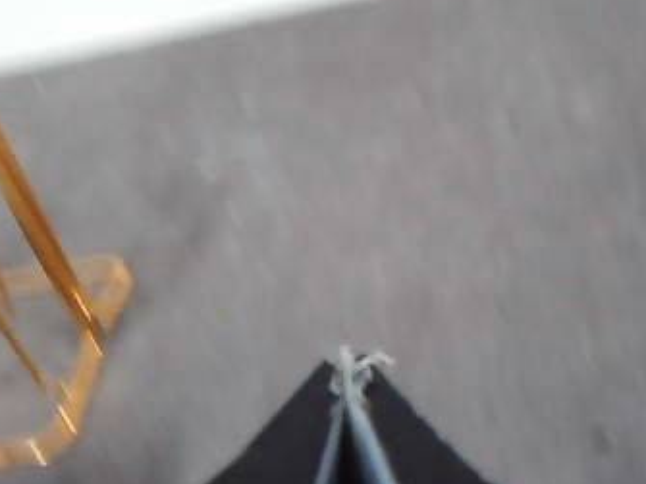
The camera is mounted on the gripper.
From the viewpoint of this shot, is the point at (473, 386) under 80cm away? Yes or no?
yes
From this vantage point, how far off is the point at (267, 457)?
around 9.7cm
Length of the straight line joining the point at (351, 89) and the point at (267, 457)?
around 50.9cm
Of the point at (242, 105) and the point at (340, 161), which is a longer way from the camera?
the point at (242, 105)
